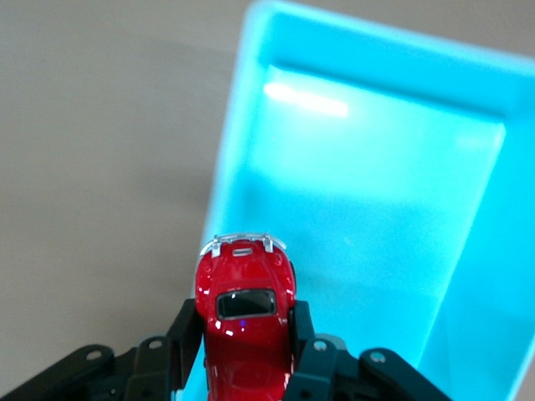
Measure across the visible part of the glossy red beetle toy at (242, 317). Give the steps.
Real size ≈ 3.6 cm
Opposite edges: (201, 317), (287, 317)
Apparent size = 287 − 201 = 86 px
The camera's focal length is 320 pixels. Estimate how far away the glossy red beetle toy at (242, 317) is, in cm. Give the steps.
Distance = focal length × real size / apparent size = 320 × 3.6 / 86 = 13.4 cm
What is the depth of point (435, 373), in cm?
30.4
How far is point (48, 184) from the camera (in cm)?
31.8
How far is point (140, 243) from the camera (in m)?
0.326
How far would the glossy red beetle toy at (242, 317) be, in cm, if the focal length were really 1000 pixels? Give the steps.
Distance = focal length × real size / apparent size = 1000 × 3.6 / 86 = 41.9 cm
